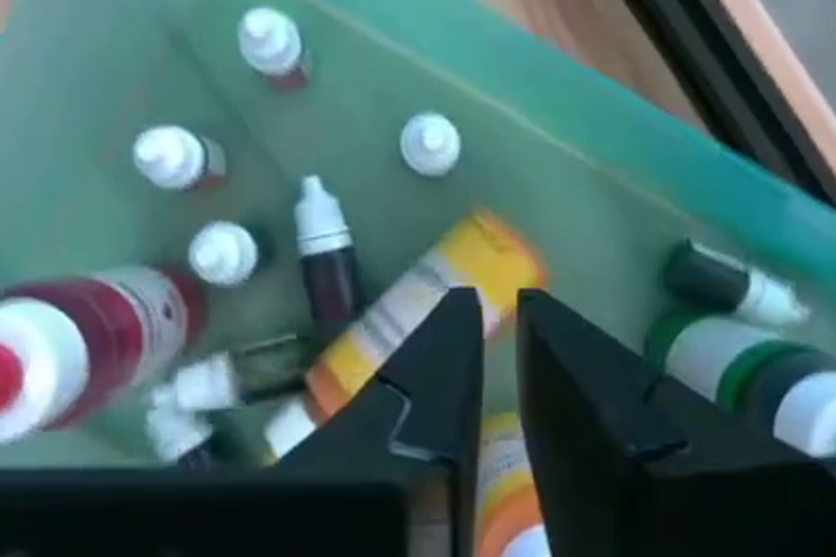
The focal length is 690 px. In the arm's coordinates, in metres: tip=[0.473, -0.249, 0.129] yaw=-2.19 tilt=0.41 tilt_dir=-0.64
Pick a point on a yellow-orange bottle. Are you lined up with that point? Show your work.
Yellow-orange bottle: at (517, 515)
Going straight down, the gripper lands at: (473, 282)
Error right in the image ≈ 0.008 m
Error up in the image ≈ -0.053 m
Image right, in the arm's axes = (cos(yaw), sin(yaw)) = (cos(-2.19), sin(-2.19)) = (-0.580, -0.814)
Image up, in the arm's axes = (-sin(yaw), cos(yaw)) = (0.814, -0.580)
Move = error right · image right + error up · image up = 0.008 · (-0.580, -0.814) + (-0.053) · (0.814, -0.580) = (-0.048, 0.024) m
New position = tip + move = (0.473, -0.249) + (-0.048, 0.024) = (0.425, -0.225) m
Length of the move = √((-0.048)² + 0.024²) = 0.054 m
Lined up (within 0.02 m)? 0.054 ≥ 0.02, so no
